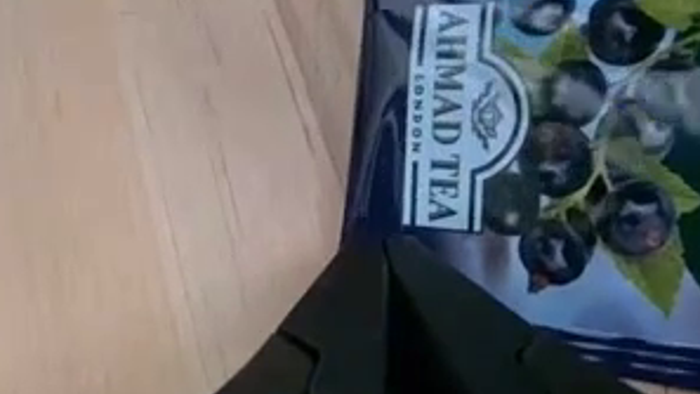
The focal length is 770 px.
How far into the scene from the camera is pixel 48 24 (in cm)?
15.2

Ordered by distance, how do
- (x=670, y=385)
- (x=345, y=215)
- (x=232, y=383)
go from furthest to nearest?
(x=345, y=215), (x=670, y=385), (x=232, y=383)

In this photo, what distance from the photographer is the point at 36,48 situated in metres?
0.152

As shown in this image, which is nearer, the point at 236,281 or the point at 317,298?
the point at 317,298

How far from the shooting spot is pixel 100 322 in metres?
0.131

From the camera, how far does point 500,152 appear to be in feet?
0.353

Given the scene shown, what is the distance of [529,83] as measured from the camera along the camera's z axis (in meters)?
0.107

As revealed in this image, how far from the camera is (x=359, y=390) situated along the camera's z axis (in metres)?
0.064

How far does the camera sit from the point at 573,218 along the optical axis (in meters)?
0.102

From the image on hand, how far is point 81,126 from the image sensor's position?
143 millimetres

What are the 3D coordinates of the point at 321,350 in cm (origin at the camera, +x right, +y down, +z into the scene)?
(-0.3, 1.4, 7.1)

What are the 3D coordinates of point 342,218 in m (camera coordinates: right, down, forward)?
(-0.001, 0.003, 0.119)

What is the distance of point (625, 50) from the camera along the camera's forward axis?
0.103 meters

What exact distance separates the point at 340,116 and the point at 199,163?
27 mm

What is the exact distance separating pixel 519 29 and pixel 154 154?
67mm

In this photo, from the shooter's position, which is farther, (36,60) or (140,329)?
(36,60)

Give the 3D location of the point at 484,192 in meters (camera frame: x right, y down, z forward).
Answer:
(0.019, -0.001, 0.108)

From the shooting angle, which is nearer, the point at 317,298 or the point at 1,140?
the point at 317,298

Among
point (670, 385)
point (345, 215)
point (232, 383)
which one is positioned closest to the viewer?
point (232, 383)

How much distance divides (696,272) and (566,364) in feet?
0.119

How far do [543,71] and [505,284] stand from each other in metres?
0.030

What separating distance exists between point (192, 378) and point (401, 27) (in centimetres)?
6.5
